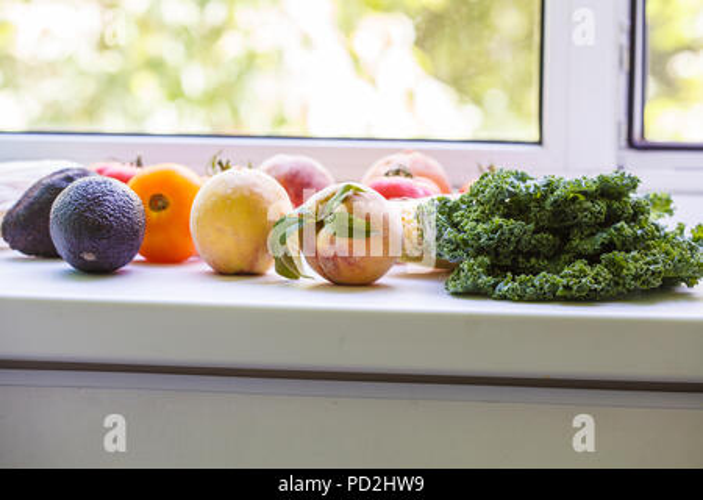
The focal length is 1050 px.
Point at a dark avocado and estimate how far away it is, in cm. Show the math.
Position in the image: (97, 224)
Edge pixels: (78, 269), (114, 180)
Size in the image = √((114 − 78)² + (269 − 180)²) = 96 px
True size ≈ 6.8 cm
Depth = focal length × true size / size in the image = 1050 × 6.8 / 96 = 74.4 cm
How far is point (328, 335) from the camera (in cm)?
64.5
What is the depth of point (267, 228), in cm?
75.0
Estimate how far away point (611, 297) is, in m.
0.687
